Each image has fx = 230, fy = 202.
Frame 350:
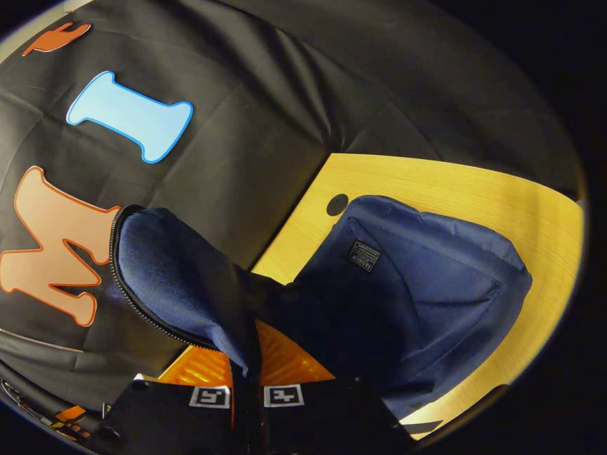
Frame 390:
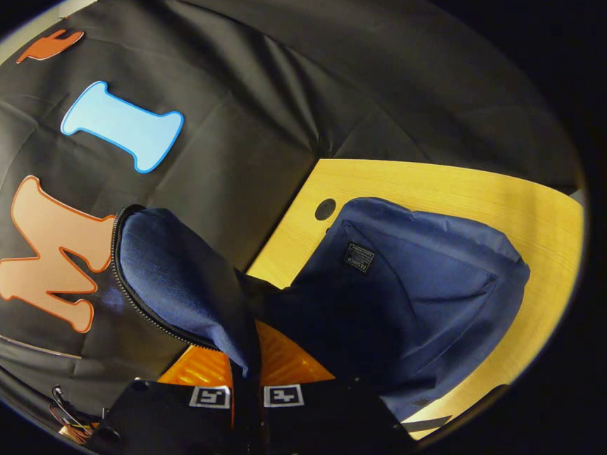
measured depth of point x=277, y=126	61.1 centimeters
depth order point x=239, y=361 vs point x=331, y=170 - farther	Point x=331, y=170
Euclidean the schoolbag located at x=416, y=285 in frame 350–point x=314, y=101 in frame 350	65.2 centimeters
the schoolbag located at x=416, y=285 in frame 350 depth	22.2 centimeters
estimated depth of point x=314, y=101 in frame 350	61.1 centimeters
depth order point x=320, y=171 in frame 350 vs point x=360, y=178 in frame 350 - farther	Point x=320, y=171 in frame 350
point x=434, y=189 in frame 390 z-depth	35.2 centimeters
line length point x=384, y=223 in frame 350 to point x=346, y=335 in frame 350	15.8 centimeters
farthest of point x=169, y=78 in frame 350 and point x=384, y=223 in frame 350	Point x=169, y=78 in frame 350
